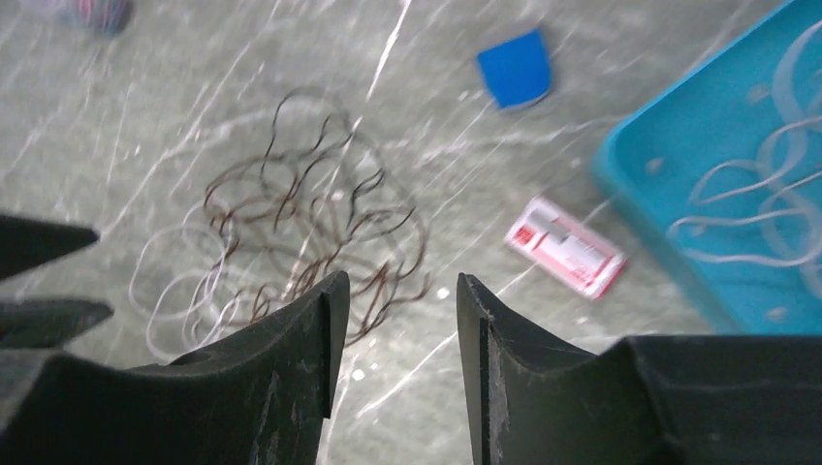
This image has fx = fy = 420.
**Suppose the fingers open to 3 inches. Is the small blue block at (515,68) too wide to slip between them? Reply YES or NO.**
NO

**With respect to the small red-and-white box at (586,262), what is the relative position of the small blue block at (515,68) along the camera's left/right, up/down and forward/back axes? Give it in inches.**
Left 1.8 inches, up 5.0 inches, forward 0.2 inches

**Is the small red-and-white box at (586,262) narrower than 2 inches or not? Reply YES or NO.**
YES

